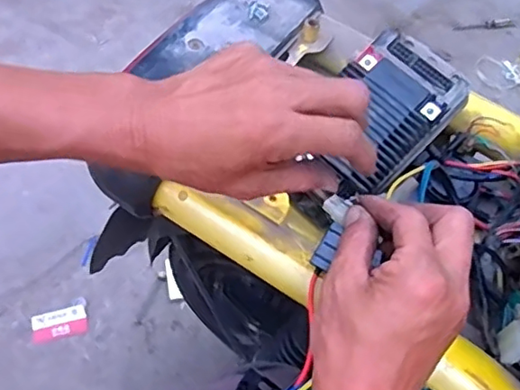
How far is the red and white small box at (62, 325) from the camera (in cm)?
99.8
